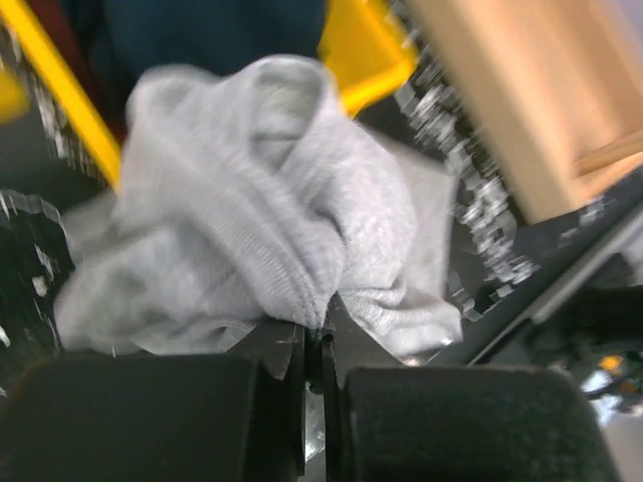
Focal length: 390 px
1. Distance of the surface at x=112, y=124 from the lens?
25.3 cm
2. Distance of the surface at x=558, y=337 from the lens?
38.5 cm
3. Distance of the surface at x=45, y=148 from the lens?
26.2 cm
4. Distance of the surface at x=172, y=257 from the lens?
12.2 cm
